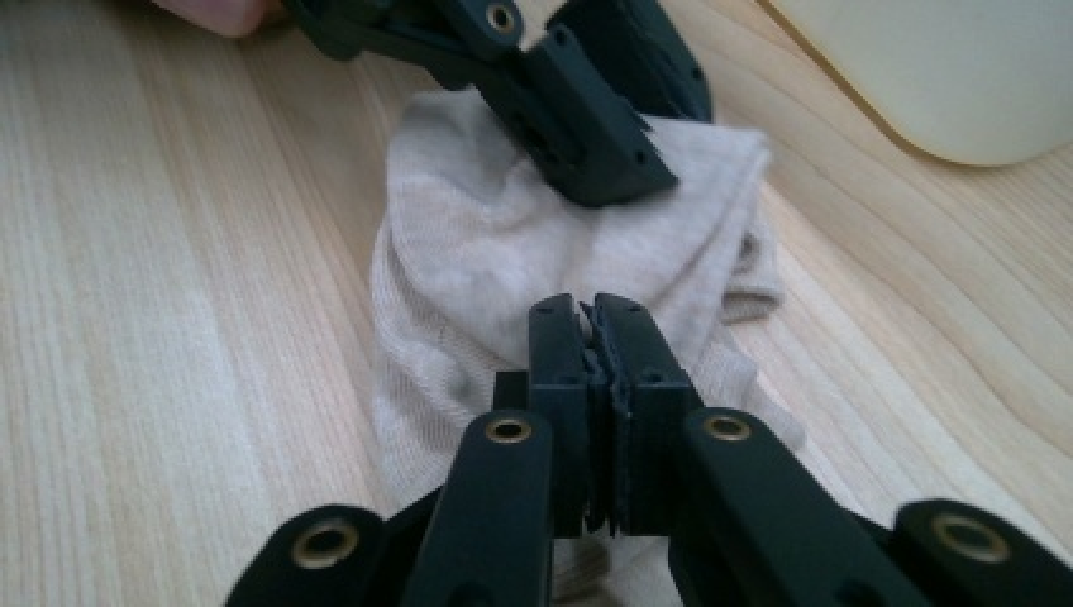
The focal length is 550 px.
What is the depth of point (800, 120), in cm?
15.4
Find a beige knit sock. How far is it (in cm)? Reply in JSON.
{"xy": [489, 246], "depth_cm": 10.9}
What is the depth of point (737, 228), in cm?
11.1
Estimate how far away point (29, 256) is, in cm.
12.8
